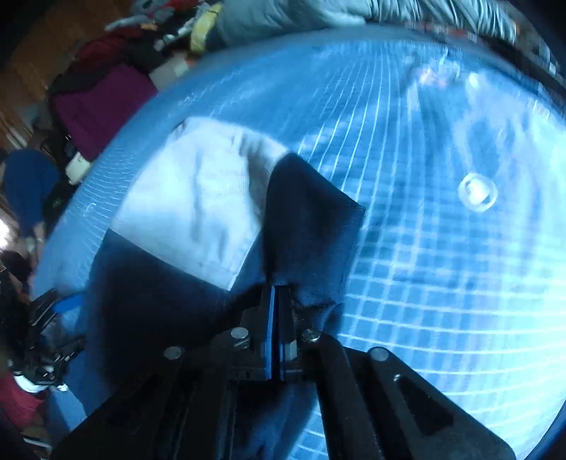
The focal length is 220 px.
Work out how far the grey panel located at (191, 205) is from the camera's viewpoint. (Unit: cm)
15.7 cm.
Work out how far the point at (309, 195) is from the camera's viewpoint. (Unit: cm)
14.0 cm.
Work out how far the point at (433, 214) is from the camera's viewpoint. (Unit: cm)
12.4 cm.
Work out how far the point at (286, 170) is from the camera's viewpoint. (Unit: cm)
15.1 cm.
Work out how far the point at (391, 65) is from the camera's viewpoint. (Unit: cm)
24.1 cm.
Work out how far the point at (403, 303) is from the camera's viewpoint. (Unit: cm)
10.7 cm.
